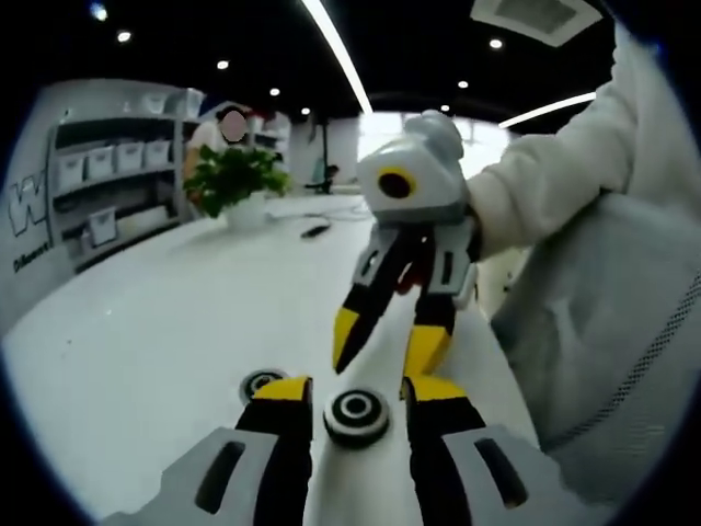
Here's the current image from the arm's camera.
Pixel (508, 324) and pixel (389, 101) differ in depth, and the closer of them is pixel (508, 324).
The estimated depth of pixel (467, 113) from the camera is 3.75 m.
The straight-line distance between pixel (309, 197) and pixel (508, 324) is 1.58 m.
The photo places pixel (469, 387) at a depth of 0.16 m.
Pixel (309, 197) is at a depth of 1.61 m.
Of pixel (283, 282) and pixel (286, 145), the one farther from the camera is pixel (286, 145).
